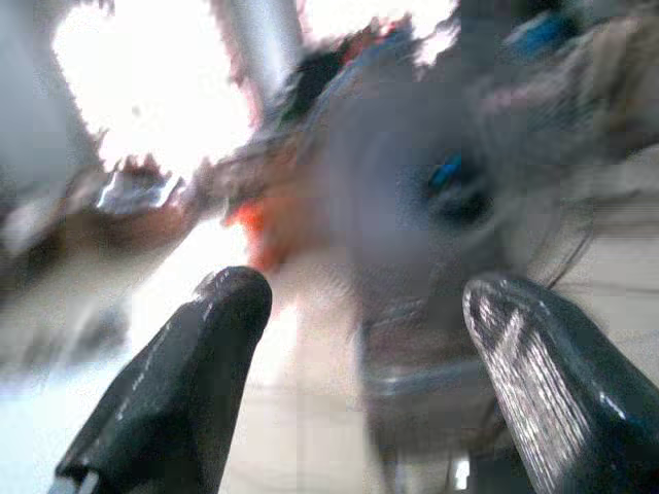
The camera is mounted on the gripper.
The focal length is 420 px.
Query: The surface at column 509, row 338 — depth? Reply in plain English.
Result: The surface at column 509, row 338 is at a depth of 0.085 m.
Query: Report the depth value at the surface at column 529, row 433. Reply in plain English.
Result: The z-distance from the camera to the surface at column 529, row 433 is 0.075 m.
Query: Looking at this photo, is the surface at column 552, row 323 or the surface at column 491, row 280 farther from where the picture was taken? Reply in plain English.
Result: In terms of distance to the camera, between the surface at column 552, row 323 and the surface at column 491, row 280 the larger belongs to the surface at column 491, row 280.
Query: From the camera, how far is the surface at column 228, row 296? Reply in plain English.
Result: The camera sees the surface at column 228, row 296 at a depth of 0.086 m.
